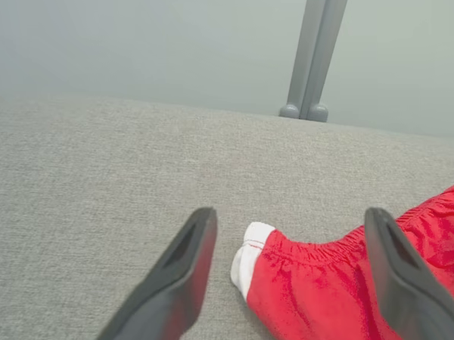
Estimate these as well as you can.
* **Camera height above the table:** 19.9 cm
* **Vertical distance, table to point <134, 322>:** 13.1 cm
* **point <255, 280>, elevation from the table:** 2.1 cm
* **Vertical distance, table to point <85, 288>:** 0.0 cm
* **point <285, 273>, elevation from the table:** 2.2 cm
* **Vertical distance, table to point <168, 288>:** 13.0 cm
